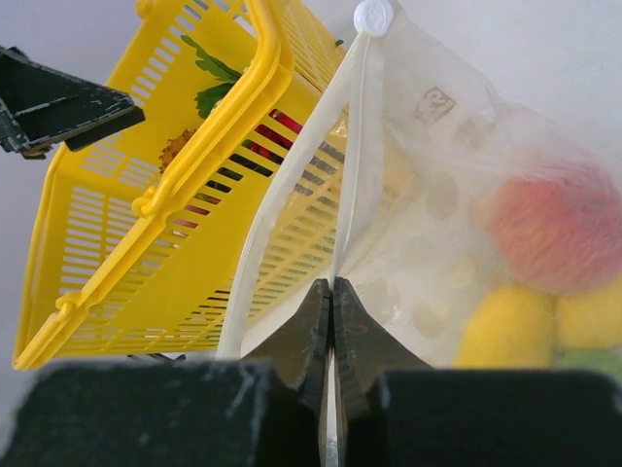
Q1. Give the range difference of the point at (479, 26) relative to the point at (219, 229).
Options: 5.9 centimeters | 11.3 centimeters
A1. 11.3 centimeters

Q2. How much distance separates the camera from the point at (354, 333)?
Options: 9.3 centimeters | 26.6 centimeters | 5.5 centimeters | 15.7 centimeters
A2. 9.3 centimeters

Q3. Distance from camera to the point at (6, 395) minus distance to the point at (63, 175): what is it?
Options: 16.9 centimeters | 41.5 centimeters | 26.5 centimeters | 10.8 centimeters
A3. 16.9 centimeters

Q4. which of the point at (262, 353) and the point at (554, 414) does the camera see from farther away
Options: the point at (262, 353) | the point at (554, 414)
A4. the point at (262, 353)

